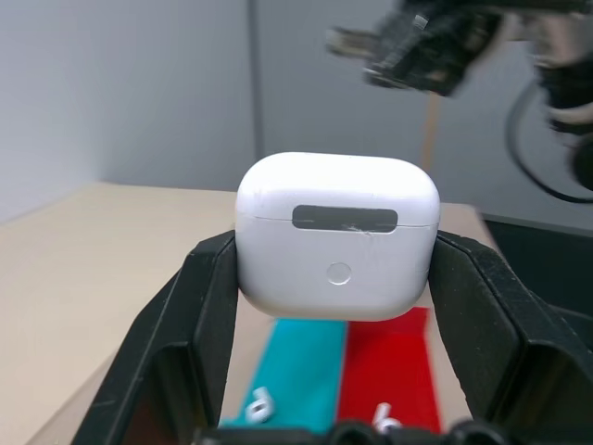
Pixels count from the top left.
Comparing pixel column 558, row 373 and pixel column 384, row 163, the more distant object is pixel column 384, row 163.
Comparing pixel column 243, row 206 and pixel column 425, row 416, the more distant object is pixel column 425, row 416.
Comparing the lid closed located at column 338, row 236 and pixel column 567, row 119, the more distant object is pixel column 567, row 119.
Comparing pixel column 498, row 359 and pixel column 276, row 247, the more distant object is pixel column 276, row 247.
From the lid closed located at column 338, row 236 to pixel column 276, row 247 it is 15 millimetres.
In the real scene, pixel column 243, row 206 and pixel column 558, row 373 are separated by 68 millimetres, point to point.
